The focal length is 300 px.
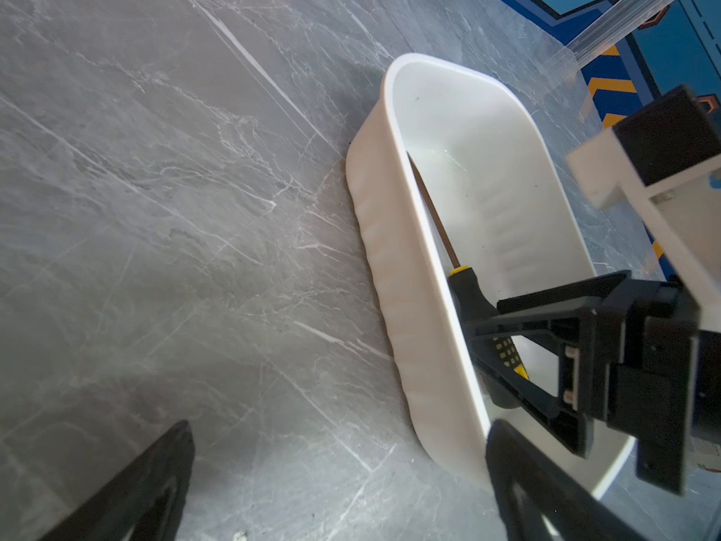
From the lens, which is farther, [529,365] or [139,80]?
[529,365]

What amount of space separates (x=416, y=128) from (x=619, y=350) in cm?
18.7

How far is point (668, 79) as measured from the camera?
22.66 inches

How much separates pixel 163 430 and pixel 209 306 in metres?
0.051

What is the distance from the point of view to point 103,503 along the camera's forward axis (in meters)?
0.060

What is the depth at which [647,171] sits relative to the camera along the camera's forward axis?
0.457 feet

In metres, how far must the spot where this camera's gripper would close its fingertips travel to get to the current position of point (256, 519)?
0.077

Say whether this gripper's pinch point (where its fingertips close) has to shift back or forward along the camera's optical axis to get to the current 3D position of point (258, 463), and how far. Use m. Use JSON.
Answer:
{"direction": "forward", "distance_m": 0.045}

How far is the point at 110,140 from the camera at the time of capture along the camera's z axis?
13.9 cm

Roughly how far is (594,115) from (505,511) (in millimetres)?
723

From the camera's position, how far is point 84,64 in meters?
0.141

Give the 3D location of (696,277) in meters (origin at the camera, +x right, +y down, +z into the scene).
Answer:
(0.137, 0.003, 0.131)

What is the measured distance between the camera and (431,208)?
0.807ft

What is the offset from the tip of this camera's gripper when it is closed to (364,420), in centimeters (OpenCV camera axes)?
(0.8, 3.1, 8.0)

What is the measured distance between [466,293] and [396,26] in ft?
0.856

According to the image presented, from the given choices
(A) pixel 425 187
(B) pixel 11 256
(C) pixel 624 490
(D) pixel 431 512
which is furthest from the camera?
(C) pixel 624 490

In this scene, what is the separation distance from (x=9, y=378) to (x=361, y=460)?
154mm

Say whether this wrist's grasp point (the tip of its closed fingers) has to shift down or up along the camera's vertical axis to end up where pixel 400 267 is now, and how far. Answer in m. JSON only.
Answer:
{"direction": "up", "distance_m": 0.051}

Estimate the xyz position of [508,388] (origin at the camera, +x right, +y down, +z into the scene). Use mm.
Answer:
(87, 65, 185)

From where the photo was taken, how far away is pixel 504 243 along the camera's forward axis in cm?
27.9

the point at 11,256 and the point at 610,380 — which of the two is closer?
the point at 11,256

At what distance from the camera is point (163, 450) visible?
7.6 cm

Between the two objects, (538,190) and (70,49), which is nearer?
(70,49)

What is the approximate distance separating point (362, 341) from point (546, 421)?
10.3cm

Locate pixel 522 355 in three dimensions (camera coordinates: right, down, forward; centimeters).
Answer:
(13.8, 6.8, 26.6)

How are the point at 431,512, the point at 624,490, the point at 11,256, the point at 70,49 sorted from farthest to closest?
the point at 624,490 > the point at 431,512 > the point at 70,49 > the point at 11,256

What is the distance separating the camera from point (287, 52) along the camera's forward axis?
21.5cm
